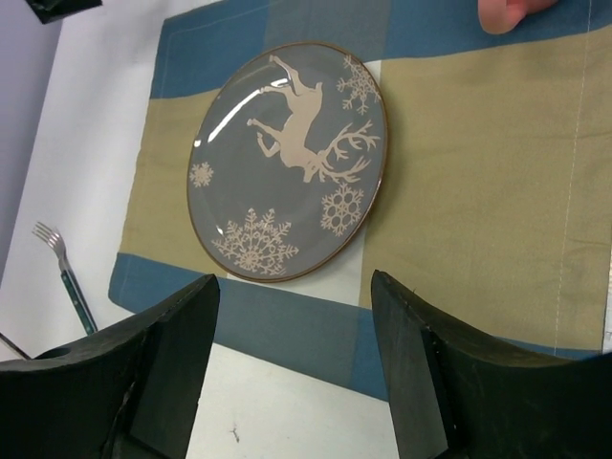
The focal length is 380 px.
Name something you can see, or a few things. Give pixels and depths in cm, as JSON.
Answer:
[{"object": "plate", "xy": [287, 182], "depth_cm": 33.1}]

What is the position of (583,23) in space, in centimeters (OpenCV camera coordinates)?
(17.0, -12.9, 23.1)

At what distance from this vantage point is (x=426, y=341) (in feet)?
0.271

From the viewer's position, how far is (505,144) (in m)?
0.244

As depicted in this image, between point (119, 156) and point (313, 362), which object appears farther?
point (119, 156)

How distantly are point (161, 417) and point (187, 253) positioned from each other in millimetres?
315

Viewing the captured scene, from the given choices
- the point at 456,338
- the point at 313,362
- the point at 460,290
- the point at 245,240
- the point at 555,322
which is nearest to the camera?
the point at 456,338

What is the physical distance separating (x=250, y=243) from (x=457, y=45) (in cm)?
22.7

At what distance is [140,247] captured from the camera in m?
0.439

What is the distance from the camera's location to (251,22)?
39.4cm

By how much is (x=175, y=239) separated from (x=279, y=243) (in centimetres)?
14.6

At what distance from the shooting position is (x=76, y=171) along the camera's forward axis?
552mm

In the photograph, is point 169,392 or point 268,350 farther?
point 268,350

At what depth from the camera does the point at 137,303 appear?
42.9 cm

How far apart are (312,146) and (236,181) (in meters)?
0.086

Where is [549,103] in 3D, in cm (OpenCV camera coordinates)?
(15.1, -8.0, 23.4)

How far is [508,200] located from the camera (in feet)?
0.783

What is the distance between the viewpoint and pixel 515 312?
0.228m
